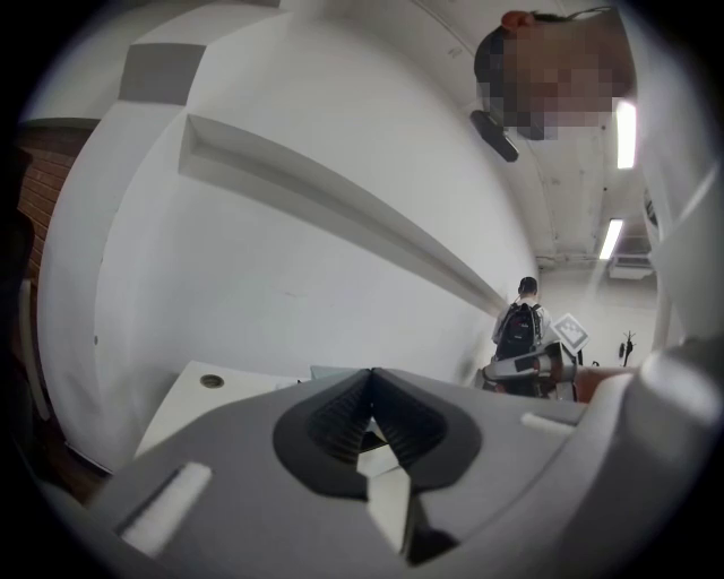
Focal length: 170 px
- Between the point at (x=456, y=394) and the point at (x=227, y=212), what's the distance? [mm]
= 758
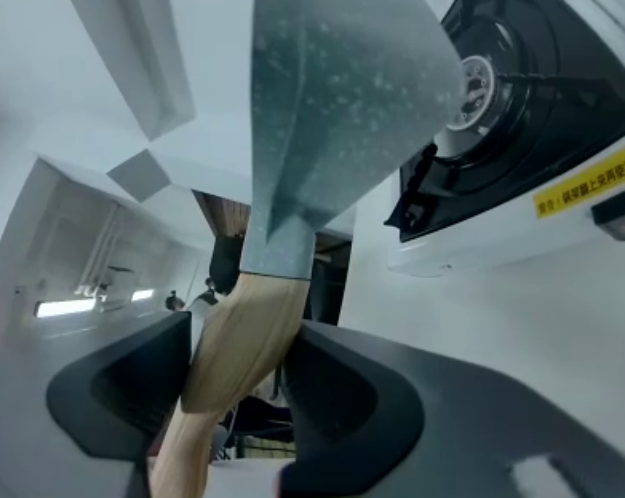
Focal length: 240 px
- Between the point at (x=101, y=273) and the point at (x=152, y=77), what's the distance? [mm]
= 3009
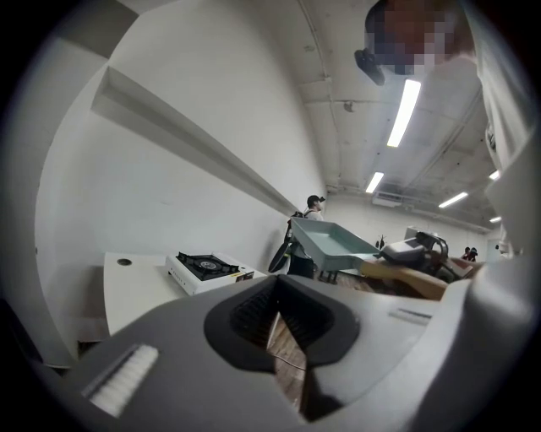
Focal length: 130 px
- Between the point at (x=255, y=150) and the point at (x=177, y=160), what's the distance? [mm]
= 605
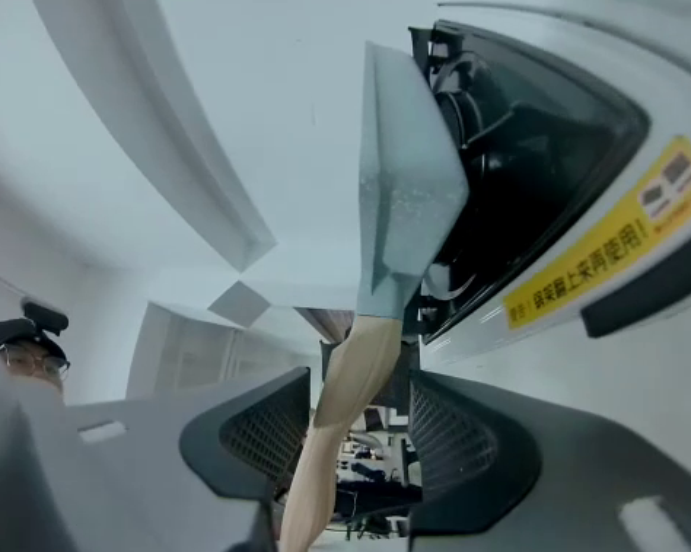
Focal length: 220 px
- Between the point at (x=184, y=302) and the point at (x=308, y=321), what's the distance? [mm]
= 1182
